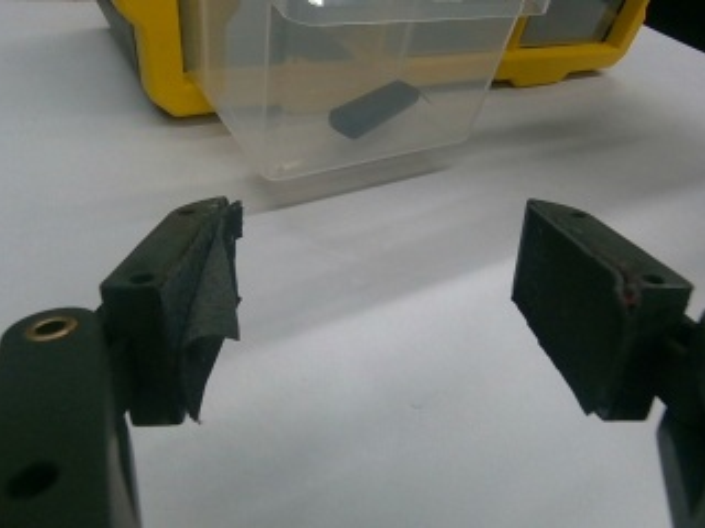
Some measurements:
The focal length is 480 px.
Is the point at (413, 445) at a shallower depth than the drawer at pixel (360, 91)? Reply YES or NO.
YES.

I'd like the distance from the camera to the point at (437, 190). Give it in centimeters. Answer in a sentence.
The range from the camera to the point at (437, 190) is 24.9 cm.

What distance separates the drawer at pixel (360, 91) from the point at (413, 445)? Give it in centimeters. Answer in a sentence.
The estimated distance from the point at (413, 445) to the drawer at pixel (360, 91) is 13.1 cm.

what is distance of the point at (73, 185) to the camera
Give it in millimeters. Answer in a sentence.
Measured from the camera, the point at (73, 185) is 205 mm away.

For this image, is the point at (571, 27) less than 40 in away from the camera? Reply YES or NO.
YES.

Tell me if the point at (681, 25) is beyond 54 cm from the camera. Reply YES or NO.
YES.

